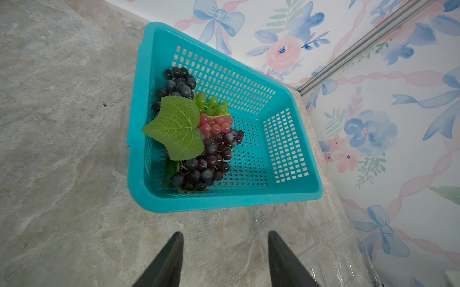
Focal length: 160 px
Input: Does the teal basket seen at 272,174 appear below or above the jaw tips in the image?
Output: Above.
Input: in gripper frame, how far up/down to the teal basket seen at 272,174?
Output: Down: 6.1 in.
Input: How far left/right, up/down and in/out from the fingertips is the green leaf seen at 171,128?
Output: Left: 2.5 in / up: 0.8 in / forward: 4.5 in.
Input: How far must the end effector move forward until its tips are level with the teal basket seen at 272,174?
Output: 10.6 in.
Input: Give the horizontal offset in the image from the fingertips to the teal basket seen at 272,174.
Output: Right: 4.5 in.
